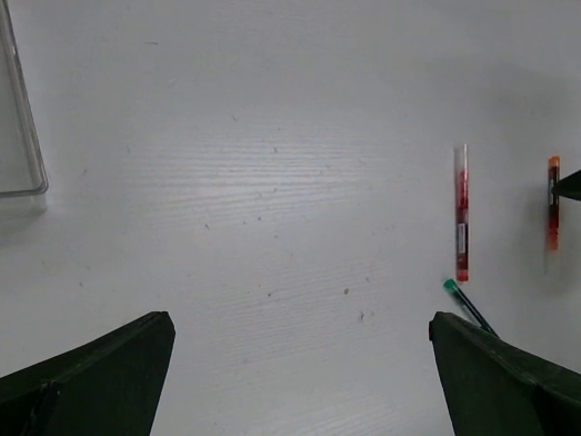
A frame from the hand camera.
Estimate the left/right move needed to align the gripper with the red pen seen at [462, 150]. 158 mm right
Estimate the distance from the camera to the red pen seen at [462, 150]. 453 mm
